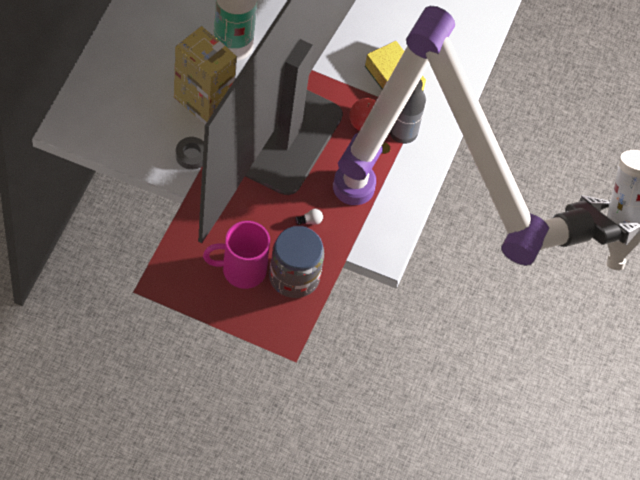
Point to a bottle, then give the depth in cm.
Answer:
(625, 206), 306.7 cm

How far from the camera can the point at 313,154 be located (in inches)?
136.71

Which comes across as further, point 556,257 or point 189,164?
point 556,257

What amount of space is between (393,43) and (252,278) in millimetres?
566

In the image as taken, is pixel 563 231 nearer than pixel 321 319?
Yes

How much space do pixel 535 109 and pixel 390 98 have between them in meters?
1.353

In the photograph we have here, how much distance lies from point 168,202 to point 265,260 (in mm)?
973

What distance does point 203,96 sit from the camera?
342.1 cm

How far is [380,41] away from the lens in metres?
3.618

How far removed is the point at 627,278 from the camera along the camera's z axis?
422.6 cm

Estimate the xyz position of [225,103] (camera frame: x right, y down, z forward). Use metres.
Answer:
(-0.148, -0.214, 2.987)

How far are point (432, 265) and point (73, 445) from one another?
2.903ft

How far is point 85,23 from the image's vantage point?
146.18 inches

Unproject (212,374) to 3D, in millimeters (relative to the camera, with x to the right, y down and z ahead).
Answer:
(-228, 285, 4029)

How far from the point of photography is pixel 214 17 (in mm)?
3513

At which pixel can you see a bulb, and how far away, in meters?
[309,218], 3.393 meters

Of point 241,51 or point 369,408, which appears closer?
point 241,51

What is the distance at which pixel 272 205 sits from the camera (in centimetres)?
342.5

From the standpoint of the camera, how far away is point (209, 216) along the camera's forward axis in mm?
3246
